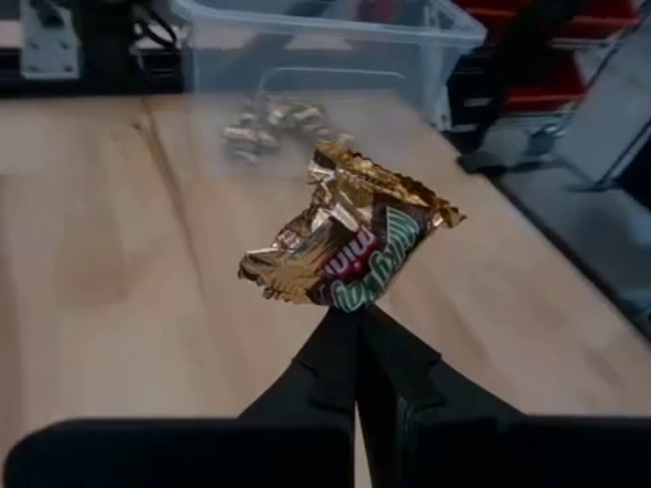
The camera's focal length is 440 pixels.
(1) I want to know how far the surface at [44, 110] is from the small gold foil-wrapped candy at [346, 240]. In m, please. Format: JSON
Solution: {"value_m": 0.435}
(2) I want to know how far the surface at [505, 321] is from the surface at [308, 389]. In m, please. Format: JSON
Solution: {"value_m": 0.324}
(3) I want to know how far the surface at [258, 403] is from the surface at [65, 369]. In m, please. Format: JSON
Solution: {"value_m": 0.240}
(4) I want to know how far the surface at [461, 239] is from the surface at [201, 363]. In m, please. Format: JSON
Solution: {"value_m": 0.262}
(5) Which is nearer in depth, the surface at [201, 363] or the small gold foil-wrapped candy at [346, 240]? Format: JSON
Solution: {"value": "small gold foil-wrapped candy at [346, 240]"}
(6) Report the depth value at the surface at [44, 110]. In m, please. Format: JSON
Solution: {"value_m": 0.410}
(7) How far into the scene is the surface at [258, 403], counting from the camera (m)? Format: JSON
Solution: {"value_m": 0.062}
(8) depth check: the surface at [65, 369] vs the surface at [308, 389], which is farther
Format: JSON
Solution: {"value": "surface at [65, 369]"}
